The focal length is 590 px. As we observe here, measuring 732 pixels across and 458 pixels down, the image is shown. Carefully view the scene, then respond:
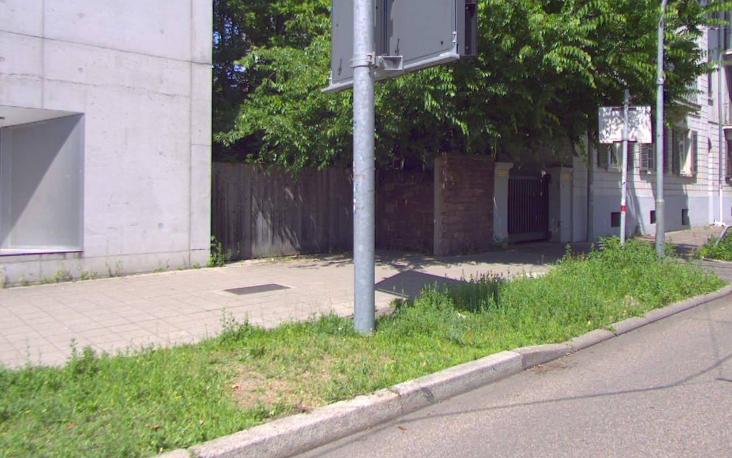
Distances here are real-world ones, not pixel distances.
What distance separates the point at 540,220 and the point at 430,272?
303 inches

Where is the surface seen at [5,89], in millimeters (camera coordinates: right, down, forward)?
(-5239, -1943, 8397)

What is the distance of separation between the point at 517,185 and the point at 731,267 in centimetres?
667

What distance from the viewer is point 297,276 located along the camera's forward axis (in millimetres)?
9690

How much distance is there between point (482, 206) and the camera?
535 inches

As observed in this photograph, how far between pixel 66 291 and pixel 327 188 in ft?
20.4

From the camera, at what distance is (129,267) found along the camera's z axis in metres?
9.77

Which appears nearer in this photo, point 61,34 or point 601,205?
point 61,34

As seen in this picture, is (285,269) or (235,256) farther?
(235,256)

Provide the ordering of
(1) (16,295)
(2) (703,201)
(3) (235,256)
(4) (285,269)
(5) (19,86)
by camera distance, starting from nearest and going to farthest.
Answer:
1. (1) (16,295)
2. (5) (19,86)
3. (4) (285,269)
4. (3) (235,256)
5. (2) (703,201)

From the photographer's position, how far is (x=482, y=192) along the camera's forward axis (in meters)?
13.5

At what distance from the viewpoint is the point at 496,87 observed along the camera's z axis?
33.6 ft

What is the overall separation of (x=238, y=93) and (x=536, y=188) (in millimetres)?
8970

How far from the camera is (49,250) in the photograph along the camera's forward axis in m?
9.03

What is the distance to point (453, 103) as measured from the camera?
11748 mm

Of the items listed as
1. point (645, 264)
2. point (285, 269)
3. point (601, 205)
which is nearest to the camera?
point (645, 264)

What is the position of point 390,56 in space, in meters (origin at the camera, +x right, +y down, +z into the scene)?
(0.26, -1.75, 6.10)

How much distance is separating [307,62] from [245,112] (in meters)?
1.44

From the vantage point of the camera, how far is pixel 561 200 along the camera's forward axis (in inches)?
637

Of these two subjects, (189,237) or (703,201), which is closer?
(189,237)

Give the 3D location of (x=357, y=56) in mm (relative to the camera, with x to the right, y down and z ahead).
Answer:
(-91, -1702, 5923)

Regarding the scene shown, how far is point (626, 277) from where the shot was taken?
9.09 metres

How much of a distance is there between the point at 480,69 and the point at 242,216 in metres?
5.46
